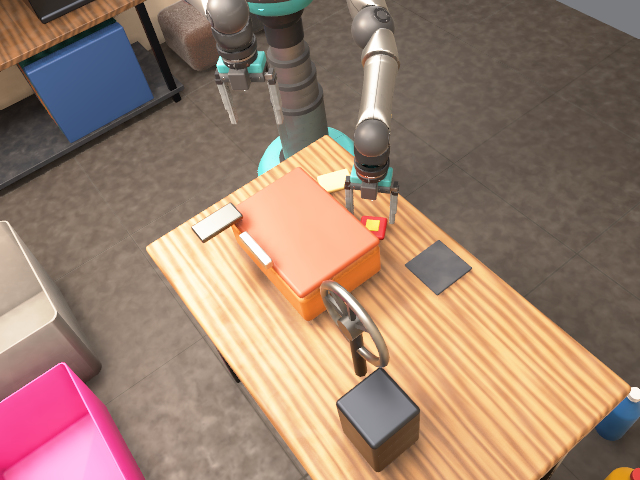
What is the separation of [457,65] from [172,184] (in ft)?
4.645

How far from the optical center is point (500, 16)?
9.638 ft

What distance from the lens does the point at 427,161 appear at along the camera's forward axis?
2420mm

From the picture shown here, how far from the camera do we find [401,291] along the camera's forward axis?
1.214 meters

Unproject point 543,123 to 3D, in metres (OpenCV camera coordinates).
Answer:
(0.934, -0.487, 2.468)

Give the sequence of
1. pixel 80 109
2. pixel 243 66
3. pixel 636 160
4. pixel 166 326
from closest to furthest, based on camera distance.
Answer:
pixel 243 66 → pixel 166 326 → pixel 636 160 → pixel 80 109

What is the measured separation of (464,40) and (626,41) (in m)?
0.725

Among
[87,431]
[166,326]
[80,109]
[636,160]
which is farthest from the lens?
[80,109]

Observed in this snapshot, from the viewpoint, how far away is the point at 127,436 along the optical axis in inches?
73.84

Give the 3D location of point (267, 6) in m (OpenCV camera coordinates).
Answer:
(-0.127, -0.566, 1.432)

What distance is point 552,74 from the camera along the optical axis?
2640mm

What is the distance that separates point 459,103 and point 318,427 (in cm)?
190.2

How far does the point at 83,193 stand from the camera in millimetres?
2550

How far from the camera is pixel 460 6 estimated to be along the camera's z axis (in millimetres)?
3028

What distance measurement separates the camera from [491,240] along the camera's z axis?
84.70 inches

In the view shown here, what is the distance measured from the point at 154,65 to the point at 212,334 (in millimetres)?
2095

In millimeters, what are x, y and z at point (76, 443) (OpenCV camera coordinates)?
(-773, 646, 1874)

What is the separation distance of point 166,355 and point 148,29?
4.593 feet

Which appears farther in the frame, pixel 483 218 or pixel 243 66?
pixel 483 218

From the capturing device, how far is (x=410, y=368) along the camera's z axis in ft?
3.651

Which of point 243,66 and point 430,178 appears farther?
point 430,178

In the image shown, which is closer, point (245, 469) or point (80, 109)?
point (245, 469)

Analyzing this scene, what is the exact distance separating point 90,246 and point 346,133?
45.85 inches
